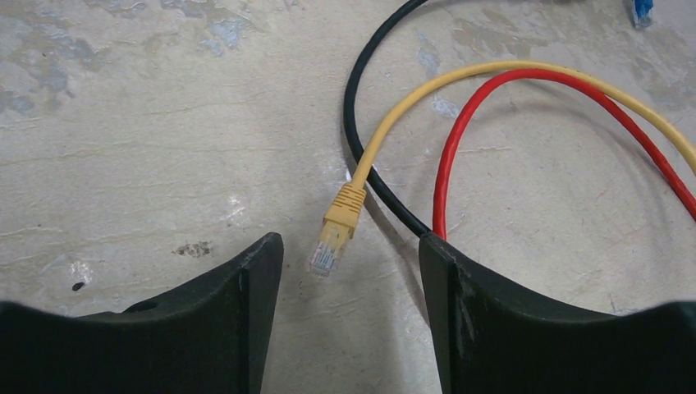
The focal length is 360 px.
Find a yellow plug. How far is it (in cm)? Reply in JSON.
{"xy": [341, 217], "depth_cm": 15.2}
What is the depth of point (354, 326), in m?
0.158
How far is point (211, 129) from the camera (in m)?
0.179
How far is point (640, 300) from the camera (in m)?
0.191
